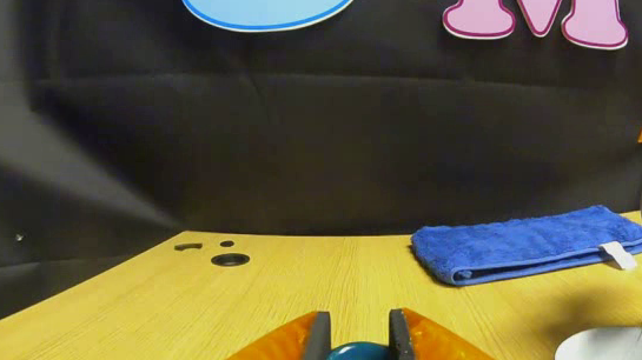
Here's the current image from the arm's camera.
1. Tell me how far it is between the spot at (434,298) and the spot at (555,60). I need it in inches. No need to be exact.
About 19 in
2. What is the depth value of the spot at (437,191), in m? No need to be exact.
About 0.61 m
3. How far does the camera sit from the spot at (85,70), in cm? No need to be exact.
About 53 cm
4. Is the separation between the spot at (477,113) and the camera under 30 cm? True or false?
False
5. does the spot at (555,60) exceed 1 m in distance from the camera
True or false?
False
